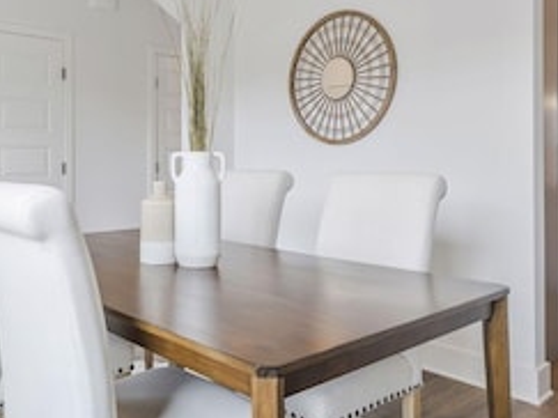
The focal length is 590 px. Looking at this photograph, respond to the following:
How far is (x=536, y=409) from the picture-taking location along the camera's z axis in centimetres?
267

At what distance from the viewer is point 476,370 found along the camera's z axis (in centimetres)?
291

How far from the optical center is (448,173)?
297cm

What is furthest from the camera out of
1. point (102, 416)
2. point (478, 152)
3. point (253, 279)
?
point (478, 152)

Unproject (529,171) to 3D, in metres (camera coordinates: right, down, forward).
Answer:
(1.08, -0.18, 2.67)

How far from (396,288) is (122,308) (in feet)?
2.39

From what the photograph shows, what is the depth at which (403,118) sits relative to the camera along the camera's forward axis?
10.2ft

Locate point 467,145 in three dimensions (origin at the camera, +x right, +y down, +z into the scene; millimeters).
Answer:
(878, -316, 2877)

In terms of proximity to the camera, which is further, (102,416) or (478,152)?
(478,152)

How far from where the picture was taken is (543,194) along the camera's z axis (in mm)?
2745

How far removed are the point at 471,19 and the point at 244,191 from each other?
1.35m

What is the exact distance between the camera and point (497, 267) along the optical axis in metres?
2.83

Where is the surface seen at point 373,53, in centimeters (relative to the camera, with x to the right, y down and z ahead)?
(49, -85, 318)

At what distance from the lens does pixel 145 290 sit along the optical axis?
1.56 meters

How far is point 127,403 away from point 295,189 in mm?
2330

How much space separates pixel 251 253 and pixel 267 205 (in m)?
0.44

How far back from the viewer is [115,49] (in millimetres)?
4580

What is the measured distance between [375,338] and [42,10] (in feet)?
12.8

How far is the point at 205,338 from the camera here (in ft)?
3.89

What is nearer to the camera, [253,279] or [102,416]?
[102,416]

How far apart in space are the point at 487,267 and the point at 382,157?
30.4 inches

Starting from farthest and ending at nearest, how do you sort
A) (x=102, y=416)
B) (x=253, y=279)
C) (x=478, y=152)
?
(x=478, y=152) > (x=253, y=279) > (x=102, y=416)
